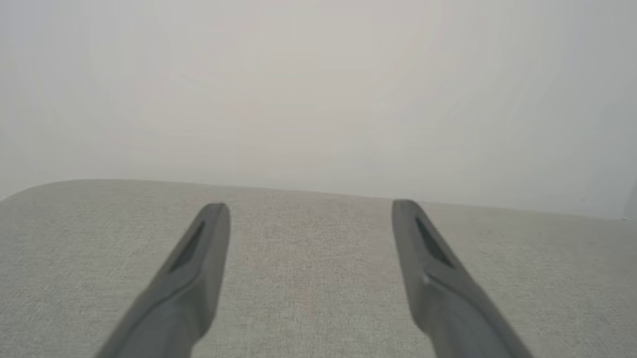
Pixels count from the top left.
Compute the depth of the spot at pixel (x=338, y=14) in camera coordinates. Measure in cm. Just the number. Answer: 62.5
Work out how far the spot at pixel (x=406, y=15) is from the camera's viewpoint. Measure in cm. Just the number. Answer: 63.0
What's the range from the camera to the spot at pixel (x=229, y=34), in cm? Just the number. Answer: 62.9
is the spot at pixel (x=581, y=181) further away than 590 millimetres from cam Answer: yes
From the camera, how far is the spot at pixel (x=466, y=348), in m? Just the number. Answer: 0.067
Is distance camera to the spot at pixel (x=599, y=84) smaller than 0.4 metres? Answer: no
